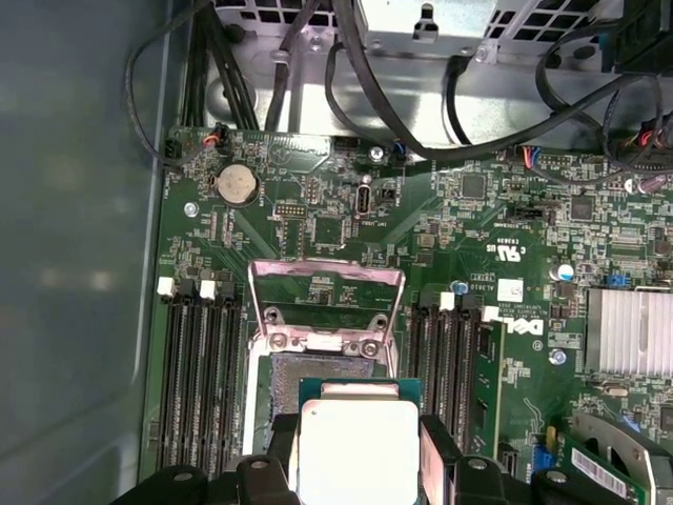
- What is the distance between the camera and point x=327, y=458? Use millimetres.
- It's 145 mm away.
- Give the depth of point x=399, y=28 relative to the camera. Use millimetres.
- It's about 139 mm away.
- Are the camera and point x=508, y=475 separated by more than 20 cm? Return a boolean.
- false
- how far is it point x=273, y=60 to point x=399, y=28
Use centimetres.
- Around 11.5 cm, point to point.
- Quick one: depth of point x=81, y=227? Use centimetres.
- It's about 15.3 cm away.
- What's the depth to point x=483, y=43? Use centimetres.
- It's 23.0 cm away.
